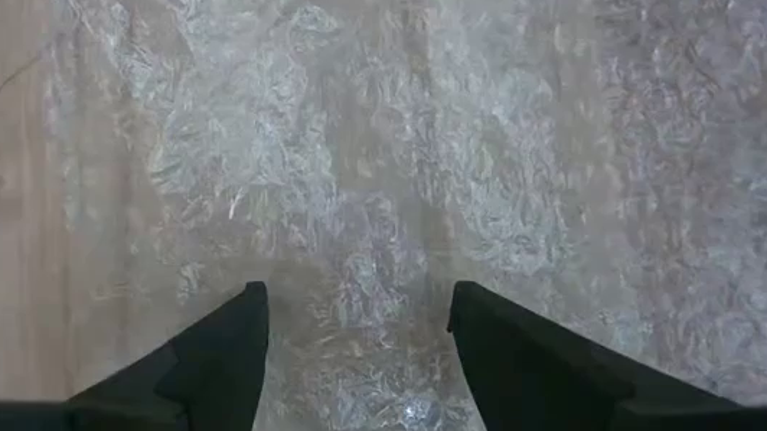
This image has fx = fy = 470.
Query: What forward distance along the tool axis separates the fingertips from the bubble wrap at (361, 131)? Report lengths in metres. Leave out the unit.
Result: 0.027
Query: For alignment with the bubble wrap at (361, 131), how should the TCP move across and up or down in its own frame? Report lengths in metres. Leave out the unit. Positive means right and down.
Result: (0.001, -0.034)
